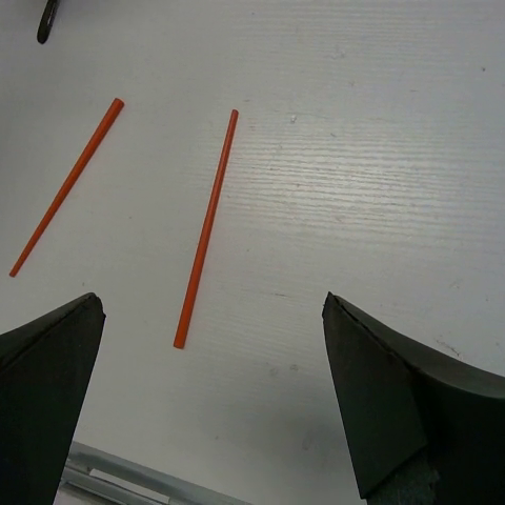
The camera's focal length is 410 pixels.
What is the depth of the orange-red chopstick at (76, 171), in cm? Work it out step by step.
True size ≈ 18.7 cm
Endpoints: (13, 276), (120, 100)
Size in the image = sqrt((120 - 13)^2 + (276 - 100)^2) = 206 px
Distance = focal length * true size / size in the image = 410 * 18.7 / 206 = 37.2 cm
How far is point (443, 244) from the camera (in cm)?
26.6
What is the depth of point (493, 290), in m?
0.256
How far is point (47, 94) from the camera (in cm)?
37.4
